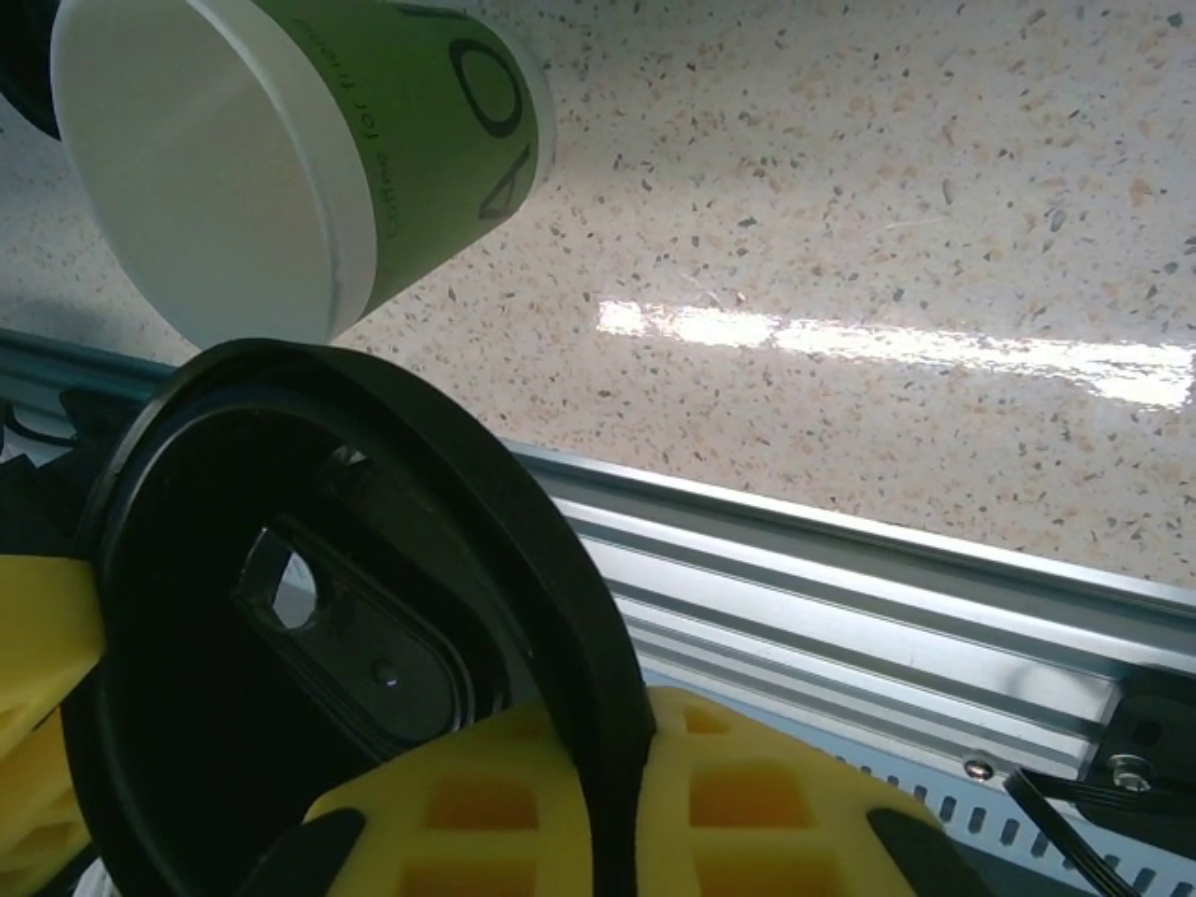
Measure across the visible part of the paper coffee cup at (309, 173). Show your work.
Real span ≈ 12.6 cm
Opposite edges: (77, 173), (546, 173)
Apparent span = 546 − 77 = 469 px
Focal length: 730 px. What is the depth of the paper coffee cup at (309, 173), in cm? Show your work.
Depth = focal length × real span / apparent span = 730 × 12.6 / 469 = 19.6 cm
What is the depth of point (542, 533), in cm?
7.5
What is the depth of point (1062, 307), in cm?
18.8
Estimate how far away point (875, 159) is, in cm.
19.2
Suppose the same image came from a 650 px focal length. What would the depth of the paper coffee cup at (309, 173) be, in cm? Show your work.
Depth = focal length × real span / apparent span = 650 × 12.6 / 469 = 17.5 cm
